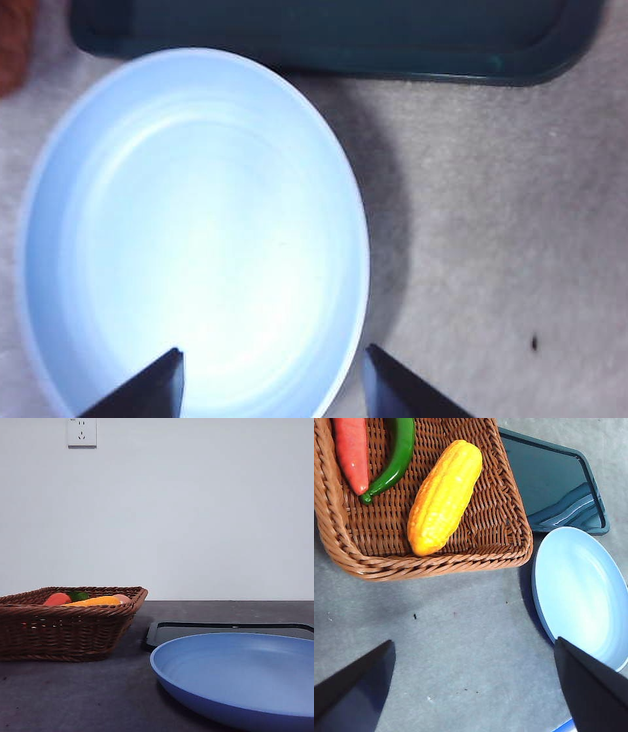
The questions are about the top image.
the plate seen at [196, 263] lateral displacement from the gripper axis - left by 3.9 centimetres
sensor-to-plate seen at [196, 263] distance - 26.6 centimetres
